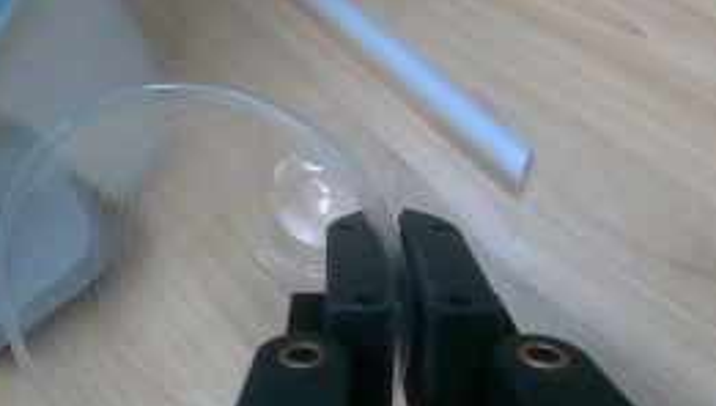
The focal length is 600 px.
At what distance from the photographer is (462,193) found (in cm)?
19.9

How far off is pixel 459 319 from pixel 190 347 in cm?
12.6

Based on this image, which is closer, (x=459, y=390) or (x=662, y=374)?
(x=459, y=390)

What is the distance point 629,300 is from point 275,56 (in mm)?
158

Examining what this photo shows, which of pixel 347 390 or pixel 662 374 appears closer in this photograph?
pixel 347 390

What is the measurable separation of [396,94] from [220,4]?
0.322ft

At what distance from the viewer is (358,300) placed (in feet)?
0.266

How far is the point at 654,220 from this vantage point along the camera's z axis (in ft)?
0.604

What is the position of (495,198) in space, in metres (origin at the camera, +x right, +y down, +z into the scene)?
(0.044, -0.001, 0.196)

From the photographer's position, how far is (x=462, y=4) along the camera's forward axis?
0.797 ft

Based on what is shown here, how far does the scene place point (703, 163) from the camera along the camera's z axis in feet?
0.629

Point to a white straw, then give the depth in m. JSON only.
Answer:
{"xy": [366, 37], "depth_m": 0.239}

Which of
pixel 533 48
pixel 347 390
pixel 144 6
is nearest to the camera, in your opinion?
pixel 347 390

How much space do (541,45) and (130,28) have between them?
0.151m

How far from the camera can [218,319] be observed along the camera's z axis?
183mm

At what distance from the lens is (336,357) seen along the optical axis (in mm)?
71

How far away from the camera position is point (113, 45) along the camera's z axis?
195 millimetres

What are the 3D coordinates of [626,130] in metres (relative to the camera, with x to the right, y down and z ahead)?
(0.088, -0.024, 0.202)

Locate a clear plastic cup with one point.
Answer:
(160, 237)
